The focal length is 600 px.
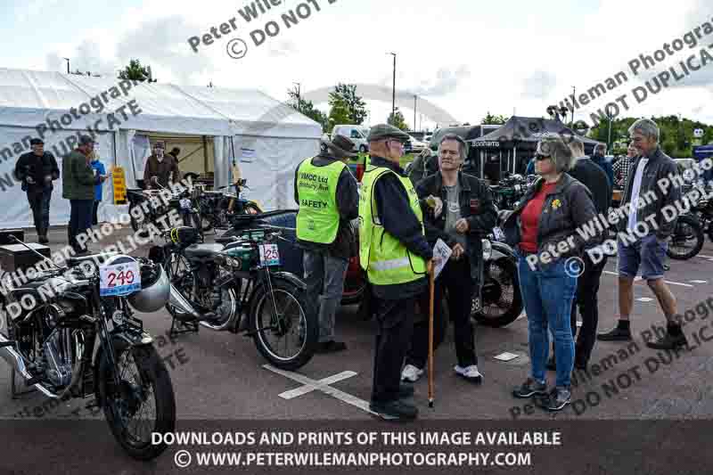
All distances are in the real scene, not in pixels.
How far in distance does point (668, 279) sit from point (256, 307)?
6.29 meters

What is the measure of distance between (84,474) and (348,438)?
1.43 metres

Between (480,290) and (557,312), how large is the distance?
6.71 feet

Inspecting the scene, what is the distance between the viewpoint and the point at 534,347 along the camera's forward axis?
4.12m

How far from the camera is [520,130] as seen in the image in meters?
18.4

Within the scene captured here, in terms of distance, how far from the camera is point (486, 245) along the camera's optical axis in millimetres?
5633

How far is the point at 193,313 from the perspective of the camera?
16.5 ft

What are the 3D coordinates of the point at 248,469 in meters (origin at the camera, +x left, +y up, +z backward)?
(0.58, -1.24, -3.18)

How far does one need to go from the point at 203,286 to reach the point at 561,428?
3.26 meters

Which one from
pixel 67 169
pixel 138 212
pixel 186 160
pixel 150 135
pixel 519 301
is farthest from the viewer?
pixel 186 160

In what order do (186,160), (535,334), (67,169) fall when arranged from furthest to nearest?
(186,160) > (67,169) > (535,334)

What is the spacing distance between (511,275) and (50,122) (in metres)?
10.1

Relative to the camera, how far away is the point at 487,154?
72.0ft

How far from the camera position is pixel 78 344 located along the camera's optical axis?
11.5 feet

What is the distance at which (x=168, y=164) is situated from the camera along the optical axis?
12.4 m

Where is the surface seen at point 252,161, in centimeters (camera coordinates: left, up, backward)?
(258, 188, -1480)

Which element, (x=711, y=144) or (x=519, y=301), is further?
(x=711, y=144)

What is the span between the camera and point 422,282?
367 cm

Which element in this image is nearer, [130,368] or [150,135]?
[130,368]

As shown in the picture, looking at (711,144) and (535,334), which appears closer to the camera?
(535,334)

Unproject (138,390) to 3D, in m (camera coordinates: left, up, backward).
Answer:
(1.15, -0.81, -3.15)

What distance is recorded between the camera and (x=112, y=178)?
12820 mm

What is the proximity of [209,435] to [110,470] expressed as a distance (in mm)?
583
